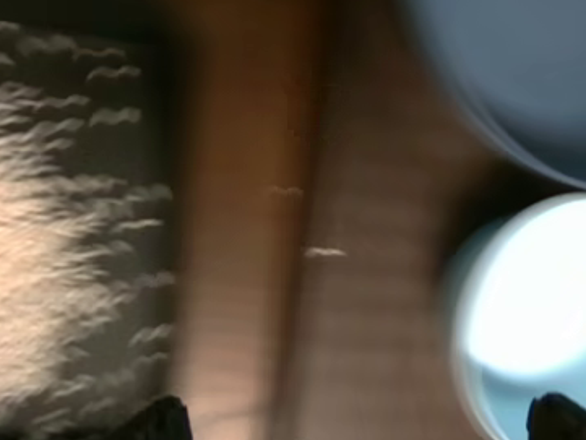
1. distance camera pixel (474,176)
Answer in cm.
25.0 cm
2. Work out which of pixel (7,403) and pixel (432,351) is closer to the camera.
pixel (7,403)
3. Quick one: depth of pixel (408,179) (cm)?
24.4 cm
